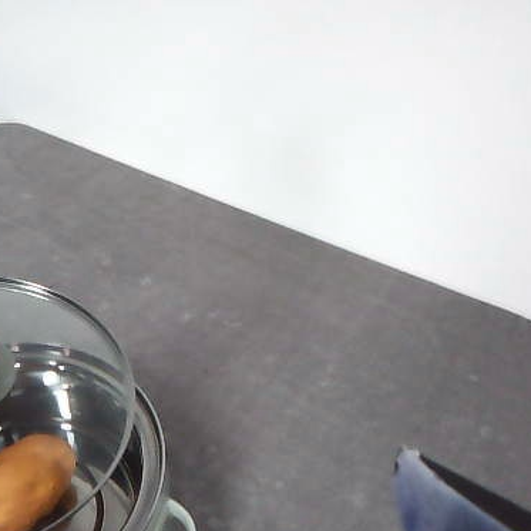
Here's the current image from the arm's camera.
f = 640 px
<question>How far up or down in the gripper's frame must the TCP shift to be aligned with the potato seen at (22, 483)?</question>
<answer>Move the gripper 8.5 in down.</answer>
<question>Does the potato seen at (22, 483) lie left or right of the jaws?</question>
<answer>Looks like left.</answer>
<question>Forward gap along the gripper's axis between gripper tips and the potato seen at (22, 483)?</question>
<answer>About 12.4 in along the axis.</answer>
